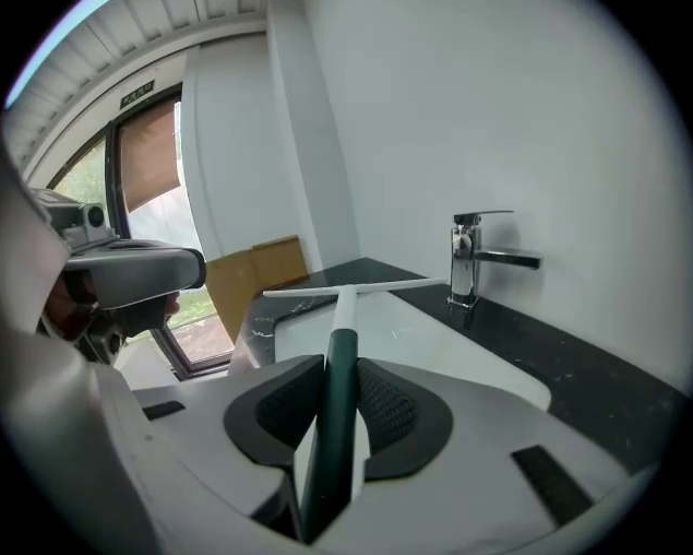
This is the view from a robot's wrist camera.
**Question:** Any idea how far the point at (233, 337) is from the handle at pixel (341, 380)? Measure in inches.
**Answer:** 50.6 in.

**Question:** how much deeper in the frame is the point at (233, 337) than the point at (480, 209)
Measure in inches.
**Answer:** 30.7 in.

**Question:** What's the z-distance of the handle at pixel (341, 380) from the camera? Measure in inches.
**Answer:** 3.8 in.

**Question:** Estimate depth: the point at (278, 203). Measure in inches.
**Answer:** 35.5 in.

